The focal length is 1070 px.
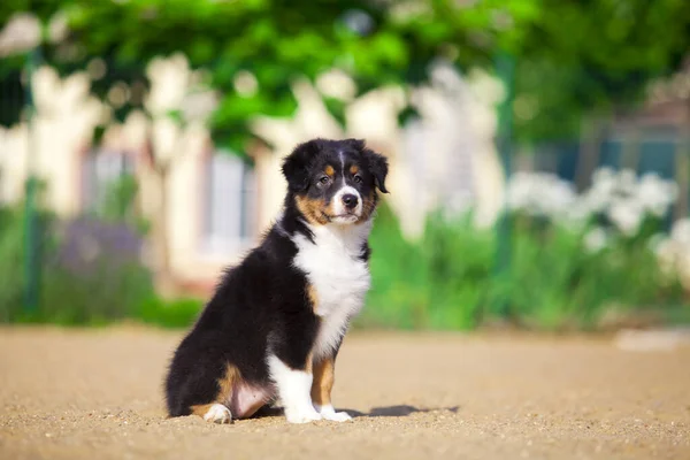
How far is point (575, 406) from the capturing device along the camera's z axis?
24.0 ft

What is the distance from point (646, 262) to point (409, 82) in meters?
3.68

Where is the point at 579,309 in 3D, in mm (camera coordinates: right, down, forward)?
(2831, 967, 12953)

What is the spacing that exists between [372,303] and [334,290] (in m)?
7.05

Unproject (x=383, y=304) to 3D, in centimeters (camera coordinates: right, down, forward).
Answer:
(46, 88, 1269)

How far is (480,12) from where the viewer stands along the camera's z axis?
12734 millimetres

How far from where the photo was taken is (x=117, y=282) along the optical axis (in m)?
13.2

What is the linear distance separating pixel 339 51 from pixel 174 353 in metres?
7.10

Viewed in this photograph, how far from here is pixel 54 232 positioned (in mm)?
13227

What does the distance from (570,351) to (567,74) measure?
653 cm

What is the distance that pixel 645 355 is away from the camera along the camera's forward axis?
11047 millimetres

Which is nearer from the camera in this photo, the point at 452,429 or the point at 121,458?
the point at 121,458

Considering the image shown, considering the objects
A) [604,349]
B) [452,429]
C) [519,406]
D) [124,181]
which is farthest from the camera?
[124,181]

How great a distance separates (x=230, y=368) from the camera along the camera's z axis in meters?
5.64

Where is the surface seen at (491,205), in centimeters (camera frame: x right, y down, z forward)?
(206, -35, 1507)

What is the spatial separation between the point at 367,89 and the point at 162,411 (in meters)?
6.87

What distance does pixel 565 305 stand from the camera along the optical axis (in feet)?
42.3

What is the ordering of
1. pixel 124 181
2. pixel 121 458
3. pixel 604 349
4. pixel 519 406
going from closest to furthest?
pixel 121 458
pixel 519 406
pixel 604 349
pixel 124 181

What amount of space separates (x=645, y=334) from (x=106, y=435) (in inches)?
358

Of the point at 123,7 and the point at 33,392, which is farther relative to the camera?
the point at 123,7

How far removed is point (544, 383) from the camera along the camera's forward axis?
8727 millimetres

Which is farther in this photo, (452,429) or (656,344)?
(656,344)

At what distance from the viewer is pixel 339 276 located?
5.74 meters
